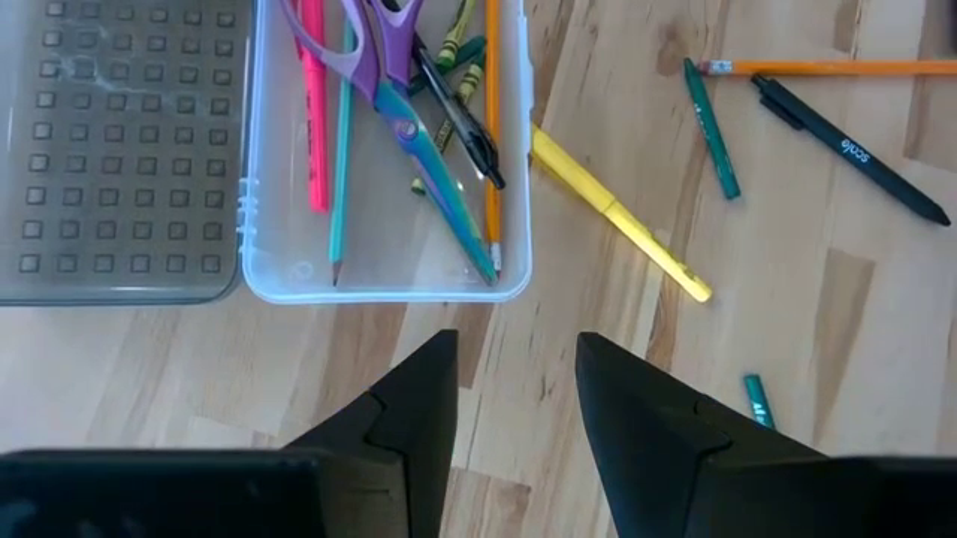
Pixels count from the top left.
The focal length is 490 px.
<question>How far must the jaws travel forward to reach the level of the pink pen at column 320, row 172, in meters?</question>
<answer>Looks like 0.158 meters.</answer>
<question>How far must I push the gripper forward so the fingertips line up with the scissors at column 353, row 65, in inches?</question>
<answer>6.6 inches from the fingertips.</answer>
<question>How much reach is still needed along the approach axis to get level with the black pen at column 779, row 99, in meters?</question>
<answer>0.206 meters in the pointing direction.</answer>
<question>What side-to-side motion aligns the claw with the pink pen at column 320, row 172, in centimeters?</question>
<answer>9.5 centimeters left, approximately.</answer>
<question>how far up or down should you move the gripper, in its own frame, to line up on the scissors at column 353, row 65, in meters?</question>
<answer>The TCP, moving up or down in gripper coordinates to center on the scissors at column 353, row 65, needs to go 0.071 meters up.</answer>
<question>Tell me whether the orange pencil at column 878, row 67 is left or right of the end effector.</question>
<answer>Right, that's it.</answer>
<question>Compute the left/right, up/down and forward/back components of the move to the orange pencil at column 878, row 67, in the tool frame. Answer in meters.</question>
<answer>Go 0.234 meters right, 0.074 meters up and 0.226 meters forward.</answer>
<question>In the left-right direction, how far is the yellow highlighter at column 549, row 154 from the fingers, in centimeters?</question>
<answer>For the yellow highlighter at column 549, row 154: 2.6 centimeters right.</answer>
